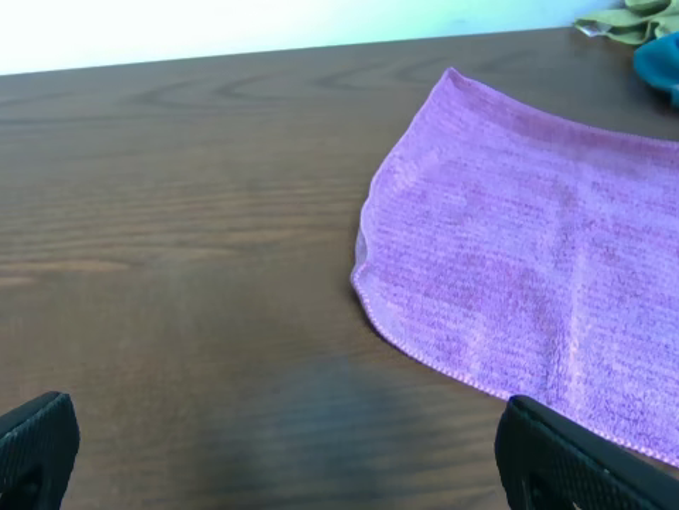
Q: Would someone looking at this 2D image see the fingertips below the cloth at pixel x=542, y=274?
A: yes
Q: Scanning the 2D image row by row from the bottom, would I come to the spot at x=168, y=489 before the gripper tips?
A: yes
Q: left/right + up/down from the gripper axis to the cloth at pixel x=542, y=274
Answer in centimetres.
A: right 17.4 cm, then down 7.3 cm
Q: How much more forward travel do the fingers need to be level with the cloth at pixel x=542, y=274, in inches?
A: around 7.8 in
